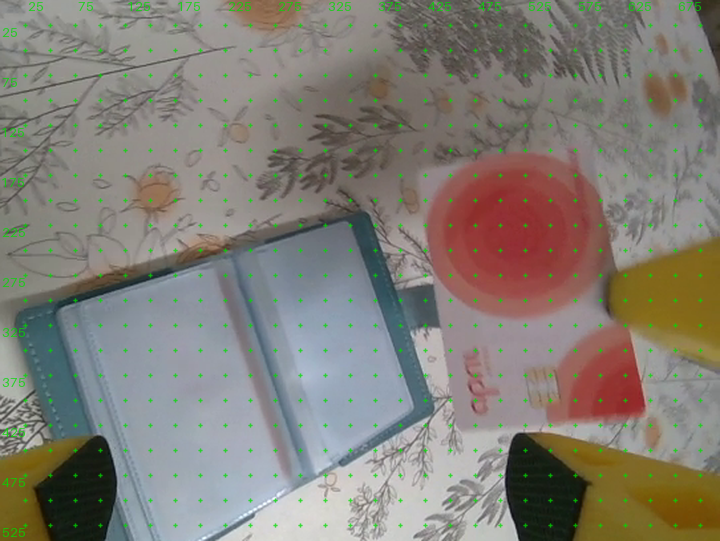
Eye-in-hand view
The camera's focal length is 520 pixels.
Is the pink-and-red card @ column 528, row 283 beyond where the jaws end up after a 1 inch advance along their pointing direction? yep
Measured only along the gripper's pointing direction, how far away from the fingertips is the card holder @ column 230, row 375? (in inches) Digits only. 3.7
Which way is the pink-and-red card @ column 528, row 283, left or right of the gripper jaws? right
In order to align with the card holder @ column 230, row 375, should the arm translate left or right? left
